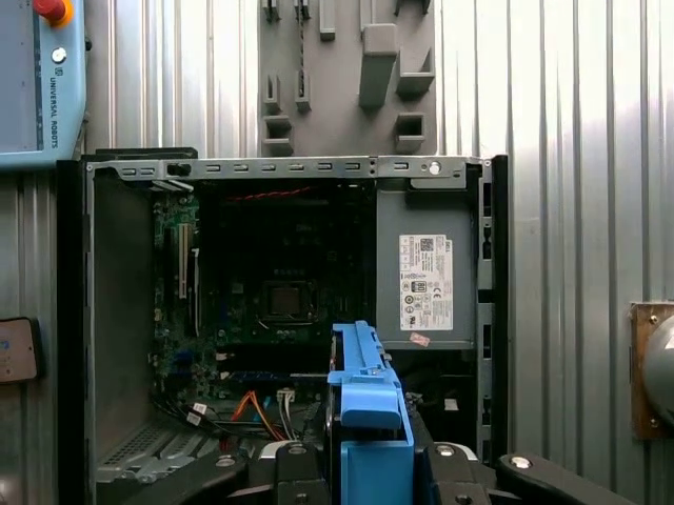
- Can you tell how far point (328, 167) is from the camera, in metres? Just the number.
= 0.325
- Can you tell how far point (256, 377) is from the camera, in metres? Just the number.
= 0.459
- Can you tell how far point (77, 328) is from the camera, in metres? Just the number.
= 0.331
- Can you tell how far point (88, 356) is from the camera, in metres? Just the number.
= 0.335
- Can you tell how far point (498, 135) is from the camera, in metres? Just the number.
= 0.490
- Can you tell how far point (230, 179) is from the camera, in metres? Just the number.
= 0.328
